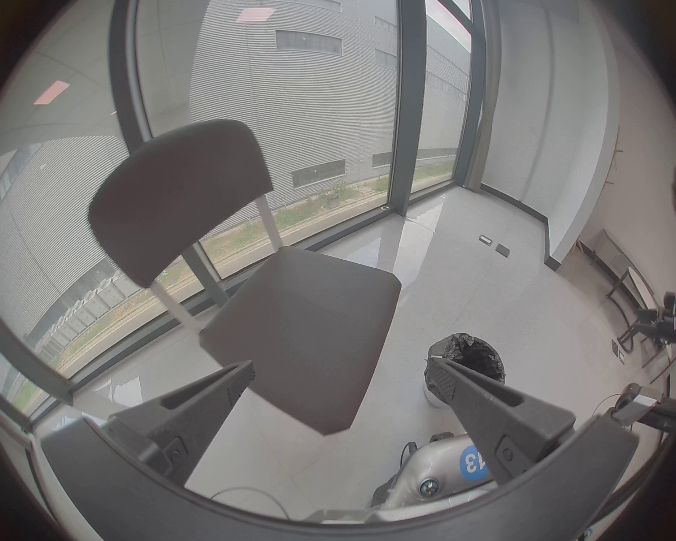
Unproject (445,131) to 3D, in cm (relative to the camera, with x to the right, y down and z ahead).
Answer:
(115.6, -147.4, 153.9)

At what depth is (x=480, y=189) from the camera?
7.183 ft

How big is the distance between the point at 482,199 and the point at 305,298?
2635 mm

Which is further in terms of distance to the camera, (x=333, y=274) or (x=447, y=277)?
(x=447, y=277)

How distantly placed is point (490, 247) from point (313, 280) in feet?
5.00

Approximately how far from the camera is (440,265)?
1.11 m

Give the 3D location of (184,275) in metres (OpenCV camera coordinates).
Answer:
(-0.785, 0.024, 0.785)

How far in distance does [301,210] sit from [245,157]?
709 millimetres

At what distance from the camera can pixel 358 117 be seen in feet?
3.05

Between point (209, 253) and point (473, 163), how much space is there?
9.696 ft

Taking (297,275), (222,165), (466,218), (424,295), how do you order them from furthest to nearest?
(466,218), (424,295), (297,275), (222,165)

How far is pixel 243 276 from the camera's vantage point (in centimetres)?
96.0

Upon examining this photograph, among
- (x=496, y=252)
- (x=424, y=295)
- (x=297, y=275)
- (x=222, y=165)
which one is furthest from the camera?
(x=496, y=252)

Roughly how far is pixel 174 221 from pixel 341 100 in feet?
3.44

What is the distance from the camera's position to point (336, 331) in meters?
0.35

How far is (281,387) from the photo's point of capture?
0.28m

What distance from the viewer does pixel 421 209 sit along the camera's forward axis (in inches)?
64.38

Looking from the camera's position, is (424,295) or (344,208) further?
(344,208)

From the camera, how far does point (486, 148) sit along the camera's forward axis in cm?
170.2

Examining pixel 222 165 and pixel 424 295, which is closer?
pixel 222 165

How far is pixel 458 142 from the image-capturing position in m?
1.84

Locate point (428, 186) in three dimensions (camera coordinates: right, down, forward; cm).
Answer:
(99.9, -92.7, 184.7)

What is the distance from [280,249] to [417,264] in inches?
34.48
